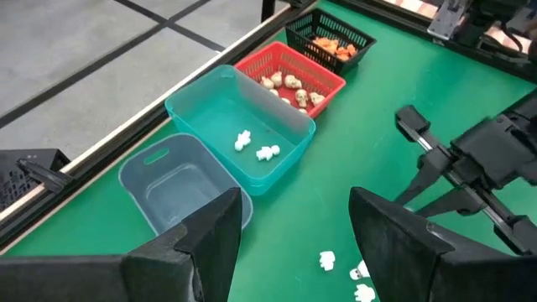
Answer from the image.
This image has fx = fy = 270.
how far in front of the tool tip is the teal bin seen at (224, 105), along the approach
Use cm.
Depth-wise, along the approach, the teal bin seen at (224, 105) lies in front of the fingers by 36.1 centimetres.

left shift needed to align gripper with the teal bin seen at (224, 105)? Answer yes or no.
Yes

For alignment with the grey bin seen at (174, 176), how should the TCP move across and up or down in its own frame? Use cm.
The alignment correction needed for the grey bin seen at (174, 176) in the gripper's frame is 14.6 centimetres to the left and 10.3 centimetres down.

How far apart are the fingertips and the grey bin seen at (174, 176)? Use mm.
The grey bin seen at (174, 176) sits 306 millimetres from the gripper's fingertips.

